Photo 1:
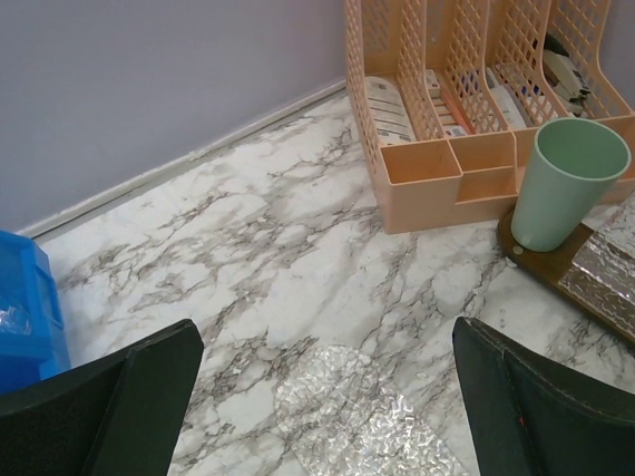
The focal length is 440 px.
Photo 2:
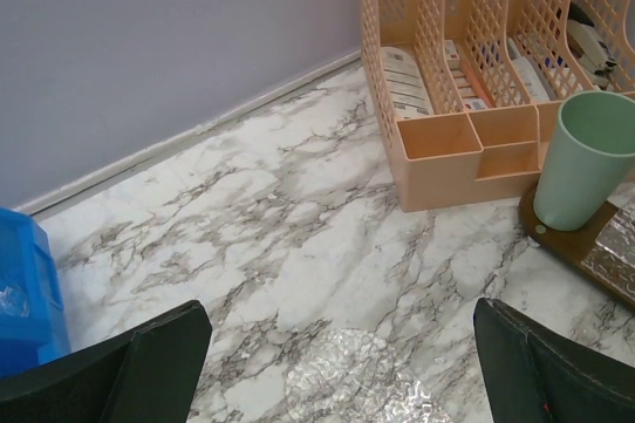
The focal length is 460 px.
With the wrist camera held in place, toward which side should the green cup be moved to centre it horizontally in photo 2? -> left
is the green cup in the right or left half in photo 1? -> right
